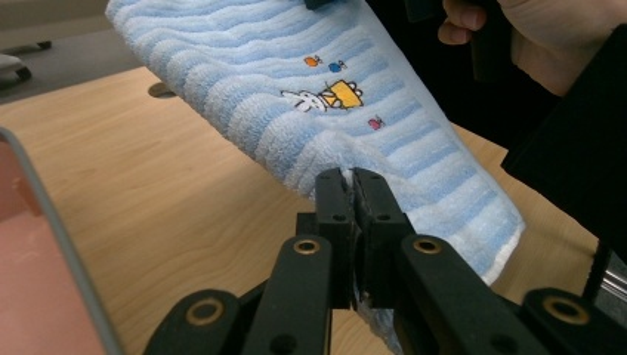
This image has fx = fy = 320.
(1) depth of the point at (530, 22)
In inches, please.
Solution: 6.6 in
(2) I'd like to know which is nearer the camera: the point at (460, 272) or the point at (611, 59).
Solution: The point at (460, 272)
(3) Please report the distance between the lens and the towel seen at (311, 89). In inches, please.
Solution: 7.4 in
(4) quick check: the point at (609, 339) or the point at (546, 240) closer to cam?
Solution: The point at (609, 339)
